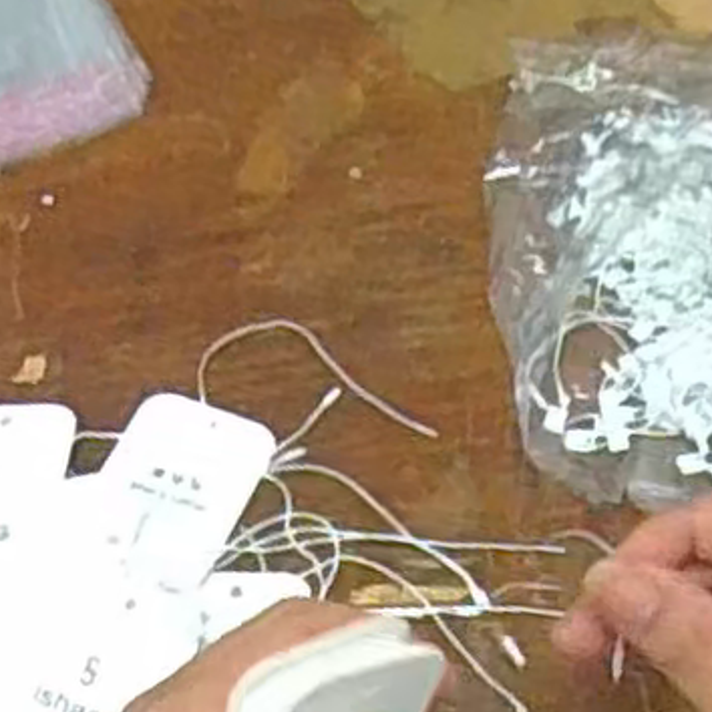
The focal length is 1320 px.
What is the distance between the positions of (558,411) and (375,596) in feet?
0.298

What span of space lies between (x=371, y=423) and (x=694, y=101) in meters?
0.173

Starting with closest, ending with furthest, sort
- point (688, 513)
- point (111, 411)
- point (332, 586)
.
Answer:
point (688, 513) < point (332, 586) < point (111, 411)

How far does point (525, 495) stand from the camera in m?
0.436

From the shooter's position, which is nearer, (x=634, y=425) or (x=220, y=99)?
(x=634, y=425)

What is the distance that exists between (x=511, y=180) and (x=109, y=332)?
0.520ft

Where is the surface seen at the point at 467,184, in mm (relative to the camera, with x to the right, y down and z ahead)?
(44, -67, 522)

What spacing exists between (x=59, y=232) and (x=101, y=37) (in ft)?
0.346

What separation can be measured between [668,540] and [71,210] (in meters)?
0.309

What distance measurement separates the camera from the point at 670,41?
1.719 feet

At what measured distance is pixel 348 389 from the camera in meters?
0.470

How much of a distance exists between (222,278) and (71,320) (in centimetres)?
5.8

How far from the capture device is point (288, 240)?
517mm

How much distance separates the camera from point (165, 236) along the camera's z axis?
1.706 feet

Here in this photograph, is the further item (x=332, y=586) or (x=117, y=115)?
(x=117, y=115)

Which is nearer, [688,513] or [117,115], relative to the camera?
[688,513]

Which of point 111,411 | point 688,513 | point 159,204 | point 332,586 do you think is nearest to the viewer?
point 688,513

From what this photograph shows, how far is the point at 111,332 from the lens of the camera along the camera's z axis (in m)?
0.497

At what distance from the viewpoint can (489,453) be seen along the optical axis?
44.8 centimetres

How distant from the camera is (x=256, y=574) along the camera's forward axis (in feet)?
1.409

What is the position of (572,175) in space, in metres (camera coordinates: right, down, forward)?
(0.079, -0.065, 0.482)

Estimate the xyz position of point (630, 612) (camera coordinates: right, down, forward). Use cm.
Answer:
(6.4, 6.0, 30.3)

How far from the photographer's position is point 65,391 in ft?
1.568
